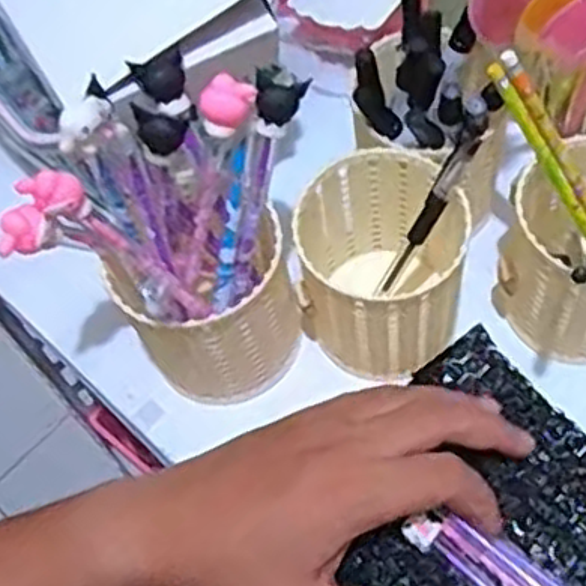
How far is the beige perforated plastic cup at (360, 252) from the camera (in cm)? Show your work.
Opposite edges: (380, 147), (380, 381)
Real span: about 12.2 cm
Span in the image = 381 - 147 = 234 px
Focal length: about 910 px
Distance from the camera = focal length * real span / span in the image = 910 * 12.2 / 234 = 47.4 cm
